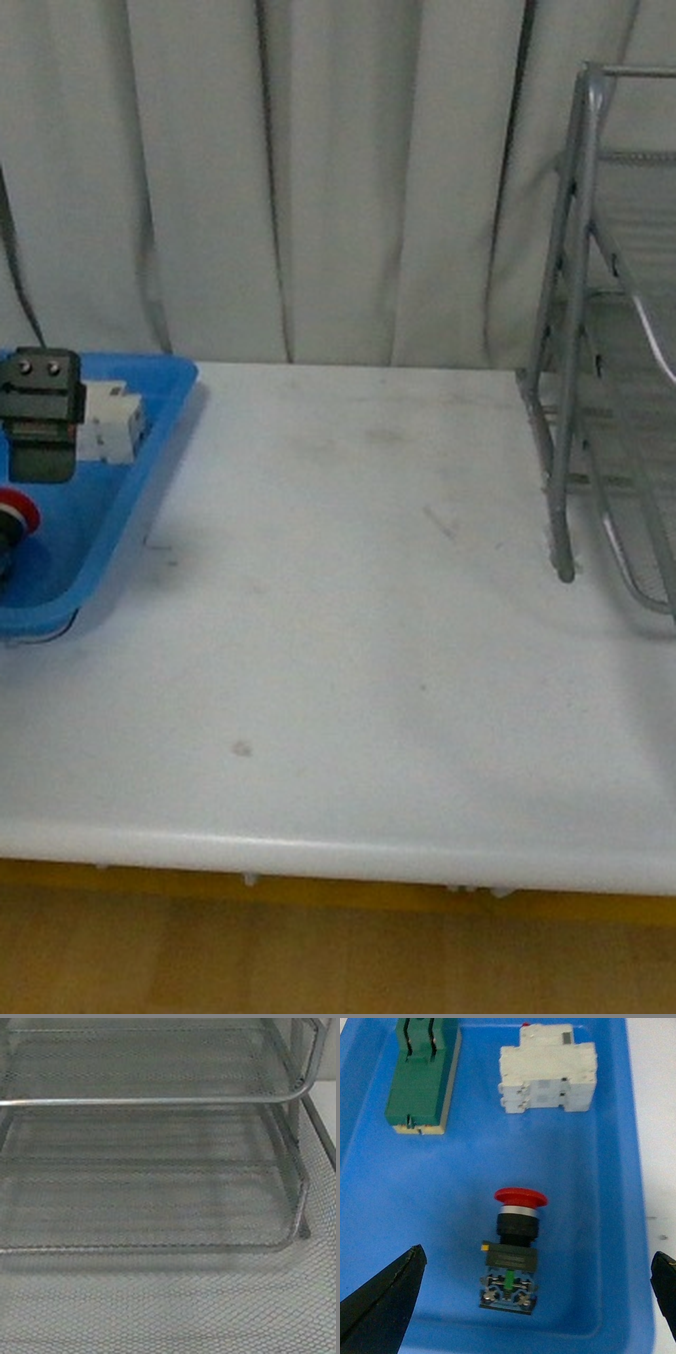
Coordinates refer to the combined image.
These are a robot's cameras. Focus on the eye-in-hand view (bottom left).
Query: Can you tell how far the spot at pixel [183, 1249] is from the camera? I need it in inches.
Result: 19.0
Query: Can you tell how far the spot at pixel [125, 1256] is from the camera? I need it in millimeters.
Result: 478
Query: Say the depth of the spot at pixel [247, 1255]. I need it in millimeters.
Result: 486
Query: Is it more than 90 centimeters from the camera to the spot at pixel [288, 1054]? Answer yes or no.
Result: no
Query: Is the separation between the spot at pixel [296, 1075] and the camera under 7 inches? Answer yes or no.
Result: no
